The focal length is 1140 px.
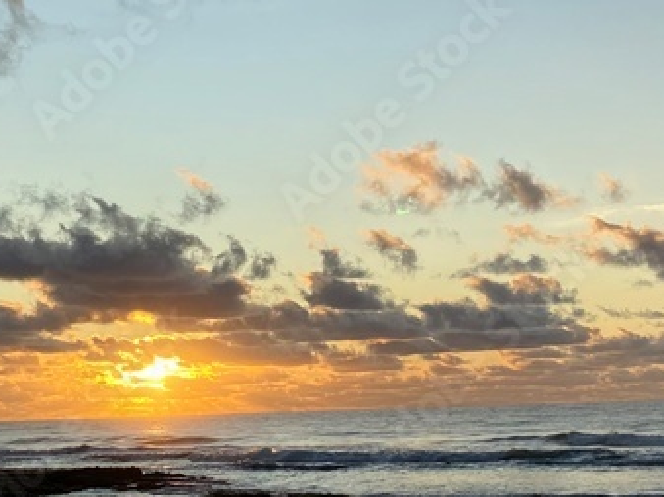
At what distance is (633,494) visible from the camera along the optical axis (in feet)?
199

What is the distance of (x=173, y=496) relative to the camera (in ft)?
199

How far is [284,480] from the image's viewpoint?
76876 mm

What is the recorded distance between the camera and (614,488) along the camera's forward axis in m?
65.1

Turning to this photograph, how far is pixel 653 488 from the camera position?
2535 inches

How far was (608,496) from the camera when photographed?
6001 cm

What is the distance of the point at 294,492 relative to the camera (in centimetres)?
6396

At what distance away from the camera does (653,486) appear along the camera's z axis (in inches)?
2587
